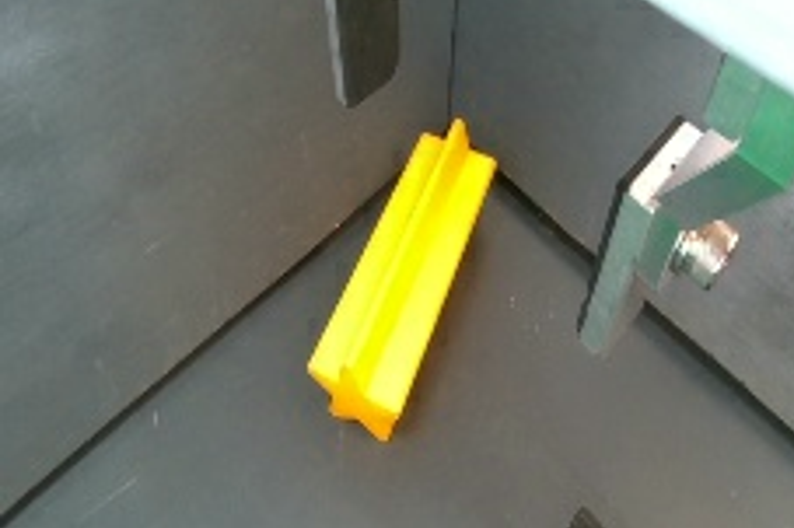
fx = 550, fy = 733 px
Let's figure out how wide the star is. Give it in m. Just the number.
0.054
